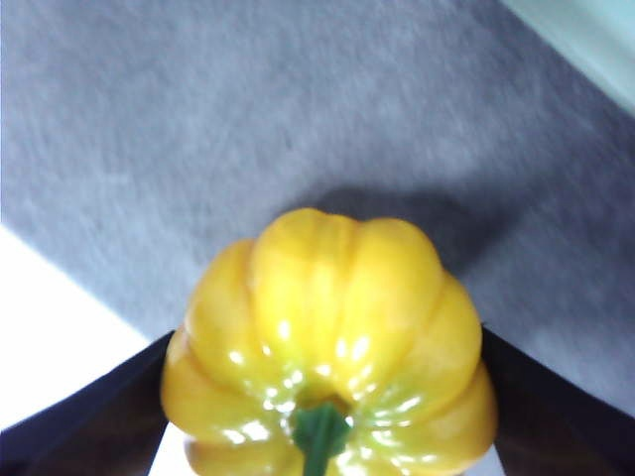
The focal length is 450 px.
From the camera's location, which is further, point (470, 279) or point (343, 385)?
point (470, 279)

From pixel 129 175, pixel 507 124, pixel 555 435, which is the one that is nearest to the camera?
pixel 555 435

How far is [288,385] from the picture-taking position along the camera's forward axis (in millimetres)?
85

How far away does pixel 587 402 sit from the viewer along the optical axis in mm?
83

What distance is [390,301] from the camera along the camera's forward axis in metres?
0.084

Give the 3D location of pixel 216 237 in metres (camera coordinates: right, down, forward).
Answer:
(-0.035, 0.000, 0.143)

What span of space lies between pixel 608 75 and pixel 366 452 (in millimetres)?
105

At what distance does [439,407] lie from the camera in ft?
0.278

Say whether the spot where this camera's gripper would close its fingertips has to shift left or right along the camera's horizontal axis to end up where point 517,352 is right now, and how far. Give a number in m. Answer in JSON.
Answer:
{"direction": "right", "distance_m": 0.044}

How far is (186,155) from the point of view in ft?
0.450

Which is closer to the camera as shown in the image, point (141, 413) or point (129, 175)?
point (141, 413)

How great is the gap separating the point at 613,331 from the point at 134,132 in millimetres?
154

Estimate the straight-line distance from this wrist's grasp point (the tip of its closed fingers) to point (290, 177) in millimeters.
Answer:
50

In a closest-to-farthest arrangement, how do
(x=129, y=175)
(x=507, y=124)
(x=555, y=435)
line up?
1. (x=555, y=435)
2. (x=507, y=124)
3. (x=129, y=175)

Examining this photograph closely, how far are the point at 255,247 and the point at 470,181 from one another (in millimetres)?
66

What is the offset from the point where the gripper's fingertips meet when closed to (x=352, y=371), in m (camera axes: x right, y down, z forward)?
(0.004, -0.005, -0.041)

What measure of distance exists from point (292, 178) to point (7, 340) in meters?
0.128

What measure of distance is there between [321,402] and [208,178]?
0.081 meters

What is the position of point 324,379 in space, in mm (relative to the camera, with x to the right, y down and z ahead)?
(0, 27, 85)

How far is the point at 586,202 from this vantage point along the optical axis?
122 mm

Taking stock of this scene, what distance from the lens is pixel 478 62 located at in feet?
0.385

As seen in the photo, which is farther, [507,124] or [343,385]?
[507,124]

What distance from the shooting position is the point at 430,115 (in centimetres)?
12.3

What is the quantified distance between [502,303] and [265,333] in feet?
0.261

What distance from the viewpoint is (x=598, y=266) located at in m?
0.125

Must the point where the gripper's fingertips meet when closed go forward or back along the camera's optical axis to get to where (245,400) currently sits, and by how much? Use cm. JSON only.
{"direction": "back", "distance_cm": 3.7}

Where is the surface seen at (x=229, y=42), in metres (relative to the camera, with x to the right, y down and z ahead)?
(-0.027, -0.055, 0.127)
